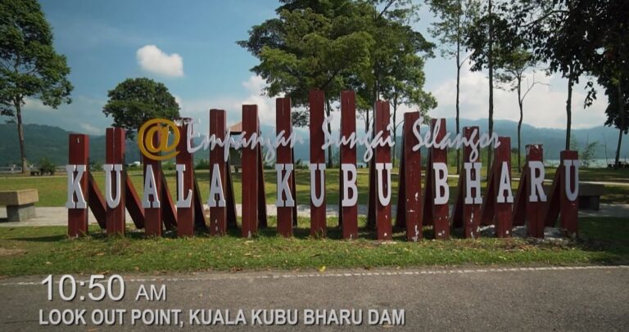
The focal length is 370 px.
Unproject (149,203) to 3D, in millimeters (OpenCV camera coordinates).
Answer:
(-3277, 740, 7445)

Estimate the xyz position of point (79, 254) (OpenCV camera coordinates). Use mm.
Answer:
(-3891, 1468, 6195)

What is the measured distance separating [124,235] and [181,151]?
6.64 feet

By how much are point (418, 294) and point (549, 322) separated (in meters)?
1.31

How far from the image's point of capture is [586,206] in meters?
11.6

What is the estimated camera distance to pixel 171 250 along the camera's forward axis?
6418 mm

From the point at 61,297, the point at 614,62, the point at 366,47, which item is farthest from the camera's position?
the point at 366,47

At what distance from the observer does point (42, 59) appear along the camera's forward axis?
117ft

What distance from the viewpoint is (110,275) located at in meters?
5.23

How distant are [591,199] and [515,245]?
6.92 metres

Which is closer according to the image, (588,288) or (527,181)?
(588,288)

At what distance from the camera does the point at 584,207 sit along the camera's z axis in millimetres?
11602

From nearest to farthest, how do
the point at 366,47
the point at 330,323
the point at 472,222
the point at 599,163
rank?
1. the point at 330,323
2. the point at 472,222
3. the point at 366,47
4. the point at 599,163

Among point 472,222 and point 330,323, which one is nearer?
point 330,323

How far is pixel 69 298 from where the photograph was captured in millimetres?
4410

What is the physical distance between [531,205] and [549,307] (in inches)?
155

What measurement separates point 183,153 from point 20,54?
38.0m

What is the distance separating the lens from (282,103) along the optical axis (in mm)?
7562

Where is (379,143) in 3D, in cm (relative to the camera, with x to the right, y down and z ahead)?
(128, -44, 736)

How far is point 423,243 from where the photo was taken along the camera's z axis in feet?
22.9

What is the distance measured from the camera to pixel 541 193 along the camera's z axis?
297 inches

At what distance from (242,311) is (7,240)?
6.54 meters

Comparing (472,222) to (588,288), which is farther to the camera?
(472,222)
